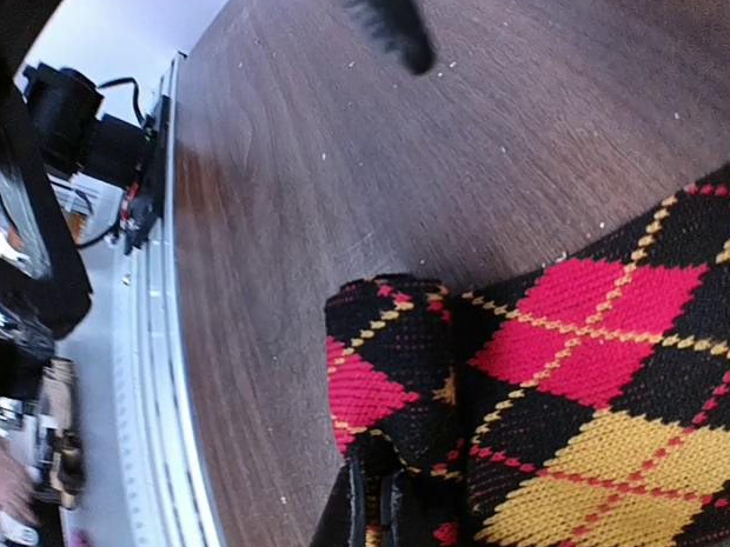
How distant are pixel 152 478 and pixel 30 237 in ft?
0.644

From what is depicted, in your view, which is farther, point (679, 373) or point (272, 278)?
point (272, 278)

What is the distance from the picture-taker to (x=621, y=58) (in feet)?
0.280

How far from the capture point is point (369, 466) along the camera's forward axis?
8.3 centimetres

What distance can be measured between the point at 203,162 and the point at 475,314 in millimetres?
225

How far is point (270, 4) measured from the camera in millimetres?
267

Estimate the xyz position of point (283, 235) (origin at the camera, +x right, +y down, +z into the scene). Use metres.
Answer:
(-0.035, -0.016, 0.166)

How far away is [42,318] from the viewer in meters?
0.070

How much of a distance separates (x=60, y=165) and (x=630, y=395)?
15.16 inches

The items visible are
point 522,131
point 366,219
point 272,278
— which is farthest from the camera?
point 272,278

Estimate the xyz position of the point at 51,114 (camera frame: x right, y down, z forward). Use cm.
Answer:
(-25.3, -12.6, 23.4)

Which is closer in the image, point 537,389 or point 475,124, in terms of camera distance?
point 537,389

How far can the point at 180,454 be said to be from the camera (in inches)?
7.36

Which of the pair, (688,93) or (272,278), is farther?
(272,278)

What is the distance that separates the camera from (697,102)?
0.229 feet

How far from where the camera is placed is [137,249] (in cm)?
30.9

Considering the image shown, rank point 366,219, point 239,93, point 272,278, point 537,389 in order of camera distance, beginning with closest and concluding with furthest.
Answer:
point 537,389, point 366,219, point 272,278, point 239,93

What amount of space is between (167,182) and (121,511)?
0.271 metres

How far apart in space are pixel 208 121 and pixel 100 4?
331mm

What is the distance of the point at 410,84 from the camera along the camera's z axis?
13.8cm

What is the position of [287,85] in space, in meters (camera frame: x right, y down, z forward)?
(-0.043, -0.104, 0.201)

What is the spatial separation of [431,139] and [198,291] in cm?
15.2

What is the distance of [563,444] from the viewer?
2.92 inches
